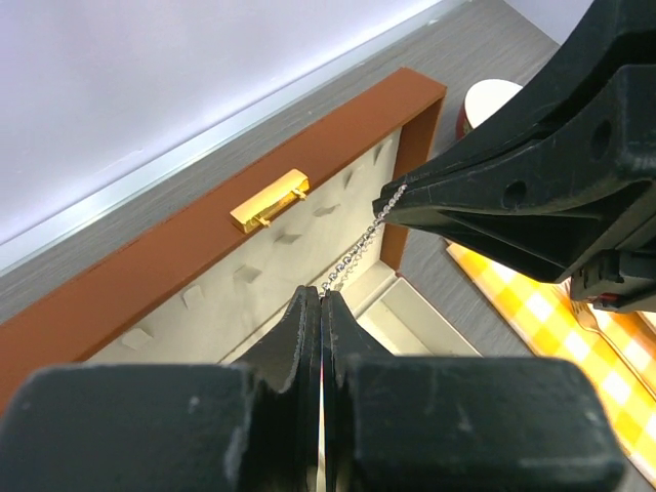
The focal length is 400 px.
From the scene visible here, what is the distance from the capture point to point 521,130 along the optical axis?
116mm

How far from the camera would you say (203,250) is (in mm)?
141

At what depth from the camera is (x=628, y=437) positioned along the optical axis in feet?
1.236

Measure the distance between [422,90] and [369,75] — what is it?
13.61 inches

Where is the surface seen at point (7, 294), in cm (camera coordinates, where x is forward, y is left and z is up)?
(32.5, 26.3, -3.8)

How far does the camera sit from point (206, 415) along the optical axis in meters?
0.031

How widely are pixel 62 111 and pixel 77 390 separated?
35.2 centimetres

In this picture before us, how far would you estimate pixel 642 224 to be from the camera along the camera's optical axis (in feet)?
0.304

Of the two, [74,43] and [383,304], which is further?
[383,304]

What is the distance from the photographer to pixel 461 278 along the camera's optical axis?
0.417m

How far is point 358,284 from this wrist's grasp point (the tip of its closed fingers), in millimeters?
179

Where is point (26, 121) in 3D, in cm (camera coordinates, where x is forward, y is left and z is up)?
(29.2, 22.2, 9.3)

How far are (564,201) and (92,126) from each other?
365 mm

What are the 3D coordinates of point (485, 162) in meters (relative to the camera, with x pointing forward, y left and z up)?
(0.130, -0.051, 0.028)

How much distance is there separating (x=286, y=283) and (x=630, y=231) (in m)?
0.175

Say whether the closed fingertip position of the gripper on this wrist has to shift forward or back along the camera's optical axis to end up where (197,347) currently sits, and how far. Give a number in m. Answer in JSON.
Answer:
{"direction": "forward", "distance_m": 0.055}

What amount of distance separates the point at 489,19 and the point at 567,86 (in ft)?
2.108

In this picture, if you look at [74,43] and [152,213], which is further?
[152,213]

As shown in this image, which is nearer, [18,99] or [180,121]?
[18,99]

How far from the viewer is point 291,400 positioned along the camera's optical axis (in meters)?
0.043

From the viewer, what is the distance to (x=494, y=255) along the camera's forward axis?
165mm

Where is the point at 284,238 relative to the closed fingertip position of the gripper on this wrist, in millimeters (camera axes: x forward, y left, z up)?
(54, 19, 23)

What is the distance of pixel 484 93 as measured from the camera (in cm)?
46.5

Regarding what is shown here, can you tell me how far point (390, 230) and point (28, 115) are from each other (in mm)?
279

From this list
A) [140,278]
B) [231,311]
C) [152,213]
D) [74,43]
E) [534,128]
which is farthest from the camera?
[152,213]

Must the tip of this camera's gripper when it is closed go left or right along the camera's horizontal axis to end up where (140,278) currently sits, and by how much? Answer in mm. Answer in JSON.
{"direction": "left", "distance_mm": 60}

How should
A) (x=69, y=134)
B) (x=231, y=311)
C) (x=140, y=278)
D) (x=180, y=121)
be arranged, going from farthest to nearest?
(x=180, y=121) > (x=69, y=134) > (x=231, y=311) > (x=140, y=278)
